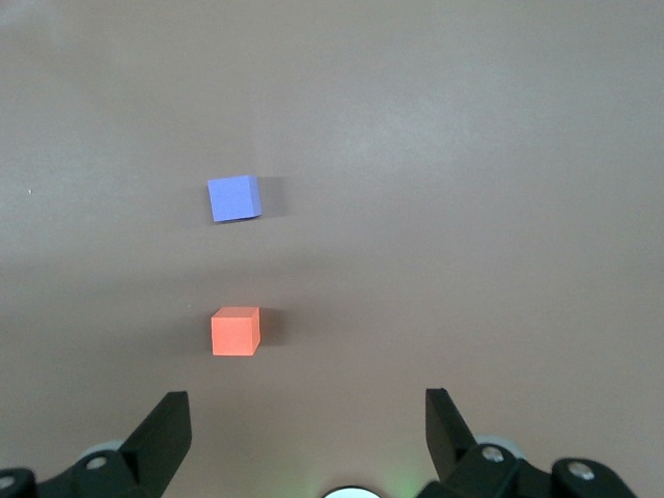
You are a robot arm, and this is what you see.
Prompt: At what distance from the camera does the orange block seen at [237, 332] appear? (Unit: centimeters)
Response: ~61.3 cm

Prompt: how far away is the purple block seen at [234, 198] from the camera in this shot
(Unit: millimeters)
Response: ~584 mm

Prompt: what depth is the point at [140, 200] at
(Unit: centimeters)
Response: ~64.4 cm

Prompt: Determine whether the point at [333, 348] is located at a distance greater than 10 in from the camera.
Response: yep

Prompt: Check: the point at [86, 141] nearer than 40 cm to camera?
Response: nope

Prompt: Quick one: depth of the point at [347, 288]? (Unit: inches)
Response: ~26.0 in

